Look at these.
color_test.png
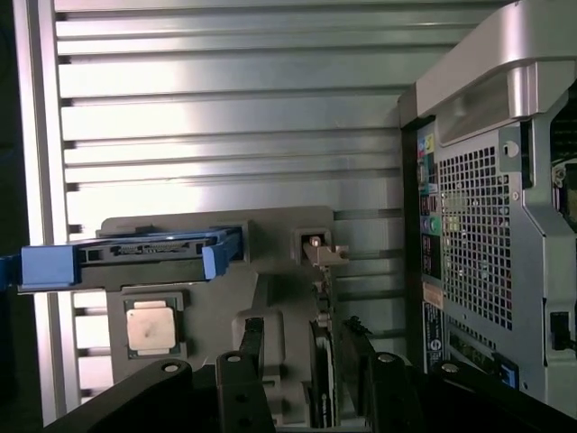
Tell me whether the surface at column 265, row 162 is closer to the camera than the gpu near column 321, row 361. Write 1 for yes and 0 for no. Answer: 0
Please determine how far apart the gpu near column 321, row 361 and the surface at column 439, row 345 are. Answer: Approximately 13.6 cm.
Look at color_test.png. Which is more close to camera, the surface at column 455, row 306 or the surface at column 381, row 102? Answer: It's the surface at column 455, row 306.
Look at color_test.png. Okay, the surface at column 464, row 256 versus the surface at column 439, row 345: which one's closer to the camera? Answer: The surface at column 464, row 256, by the look of it.
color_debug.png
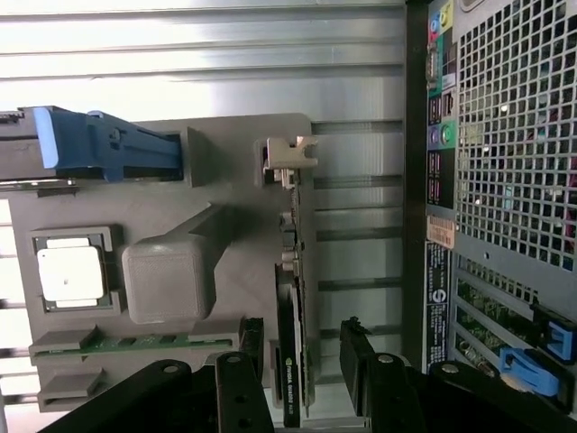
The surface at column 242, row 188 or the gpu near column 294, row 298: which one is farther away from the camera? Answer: The surface at column 242, row 188, by depth.
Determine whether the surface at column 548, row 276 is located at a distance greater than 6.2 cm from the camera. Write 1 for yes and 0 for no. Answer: 1
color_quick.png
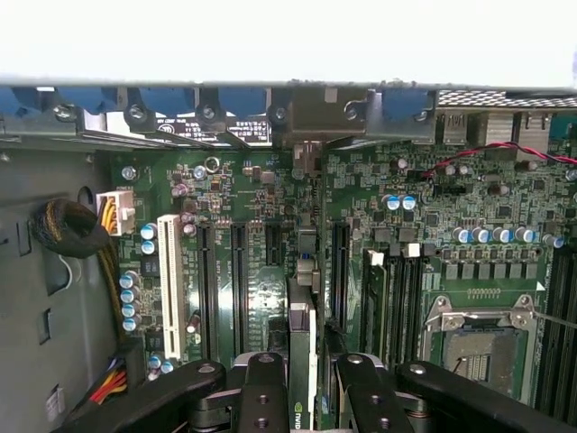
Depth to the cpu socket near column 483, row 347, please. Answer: I'd estimate 23.2 cm.
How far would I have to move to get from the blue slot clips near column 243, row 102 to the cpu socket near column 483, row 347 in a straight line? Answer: That's roughly 23.1 cm.
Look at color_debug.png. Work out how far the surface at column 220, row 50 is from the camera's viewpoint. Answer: Close to 24.9 cm.
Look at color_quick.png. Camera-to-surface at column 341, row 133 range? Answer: 10.7 cm.
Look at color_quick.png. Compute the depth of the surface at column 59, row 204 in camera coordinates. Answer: Roughly 15.9 cm.
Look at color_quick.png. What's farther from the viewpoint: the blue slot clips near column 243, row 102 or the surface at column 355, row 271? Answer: The surface at column 355, row 271, it's more distant.
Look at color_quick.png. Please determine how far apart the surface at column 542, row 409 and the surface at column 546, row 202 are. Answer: roughly 14.3 cm
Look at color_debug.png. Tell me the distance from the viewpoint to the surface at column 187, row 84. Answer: Roughly 25.1 cm from the viewpoint.
